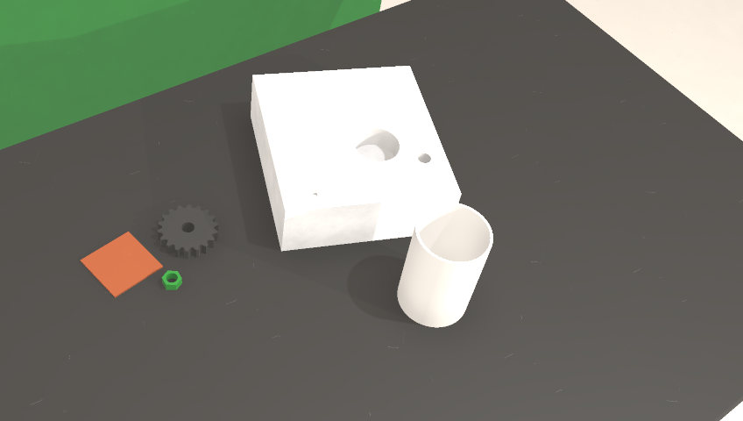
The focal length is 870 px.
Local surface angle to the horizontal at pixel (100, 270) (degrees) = 0
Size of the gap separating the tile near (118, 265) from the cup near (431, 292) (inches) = 9
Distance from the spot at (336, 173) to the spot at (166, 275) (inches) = 7
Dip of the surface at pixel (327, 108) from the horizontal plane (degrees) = 0
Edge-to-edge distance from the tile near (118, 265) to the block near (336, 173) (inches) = 5
